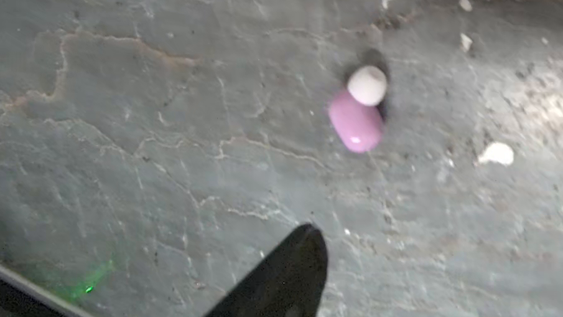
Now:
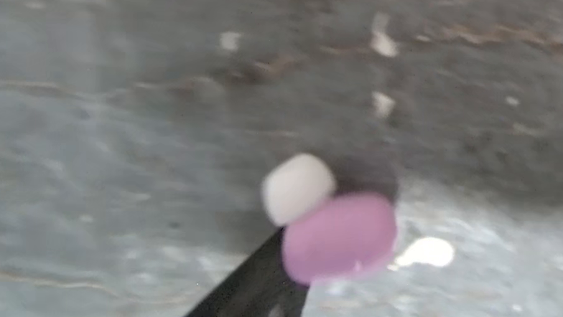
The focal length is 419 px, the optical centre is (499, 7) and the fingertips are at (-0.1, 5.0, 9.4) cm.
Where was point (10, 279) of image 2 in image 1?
[273, 150]
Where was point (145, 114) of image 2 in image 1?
[343, 47]
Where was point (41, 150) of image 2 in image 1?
[295, 68]
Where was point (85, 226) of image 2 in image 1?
[311, 117]
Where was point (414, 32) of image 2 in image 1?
out of view
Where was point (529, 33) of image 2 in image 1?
out of view
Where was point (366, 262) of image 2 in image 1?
[459, 158]
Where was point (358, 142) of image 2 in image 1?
[452, 68]
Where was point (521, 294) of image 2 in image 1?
out of view
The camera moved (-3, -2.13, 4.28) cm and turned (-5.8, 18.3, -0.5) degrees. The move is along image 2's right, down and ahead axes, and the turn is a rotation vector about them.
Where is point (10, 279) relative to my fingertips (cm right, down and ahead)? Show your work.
In image 1: (273, 150)
Lens distortion: small
Without the rotation = (273, 150) rotated by (5.8, -18.3, 0.5) degrees = (67, 133)
Disparity in y = 133 − 279 = -146 px
Pixels from centre = 133 − 7 = 126 px
Depth = (focal length × move down − pixels from centre × move ahead) / disparity = (419 × (-2.13) − 126 × 4.28) / (-146) = (-892.47 − 539.28) / (-146) = -1431.75 / (-146) = 9.8 cm
Right of the camera ≈ -11.5 cm
Down from the camera ≈ 6.0 cm
From the fingertips = (right, down, depth) − fingertips = (-11.5, 6.0, 9.8) − (-0.1, 5.0, 9.4) = (-11.4, 1.0, 0.4) cm
Between the fingers? no
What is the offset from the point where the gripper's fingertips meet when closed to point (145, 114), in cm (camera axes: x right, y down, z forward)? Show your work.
In image 1: (343, 47)
Lens distortion: small
Without the rotation = (343, 47) rotated by (5.8, -18.3, 0.5) degrees = (164, 6)
Disparity in y = 6 − 114 = -108 px
Pixels from centre = 6 − 7 = -1 px
Depth = (focal length × move down − pixels from centre × move ahead) / disparity = (419 × (-2.13) − (-1) × 4.28) / (-108) = (-892.47 − (-4.28)) / (-108) = -888.19 / (-108) = 8.2 cm
Right of the camera = (x − centre x) × depth / focal length = (145 − 499) × 8.2 / 419 = -6.9 cm
Down from the camera = (y − centre y) × depth / focal length = (114 − 7) × 8.2 / 419 = 2.1 cm
From the fingertips = (right, down, depth) − fingertips = (-6.9, 2.1, 8.2) − (-0.1, 5.0, 9.4) = (-6.8, -2.9, -1.2) cm
Between the fingers? no
